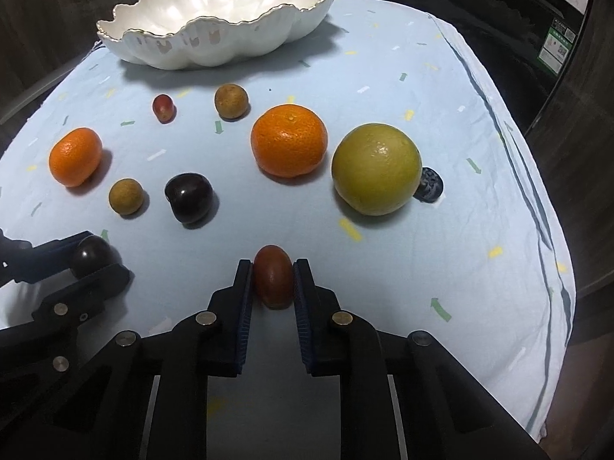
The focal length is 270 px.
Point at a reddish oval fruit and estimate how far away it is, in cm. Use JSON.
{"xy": [272, 267], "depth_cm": 11.5}
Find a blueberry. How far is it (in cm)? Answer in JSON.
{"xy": [431, 187], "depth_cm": 13.8}
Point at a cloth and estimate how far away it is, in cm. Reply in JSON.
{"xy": [474, 267], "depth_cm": 11.6}
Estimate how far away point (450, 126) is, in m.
0.177
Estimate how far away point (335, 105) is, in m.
0.197
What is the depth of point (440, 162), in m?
0.159
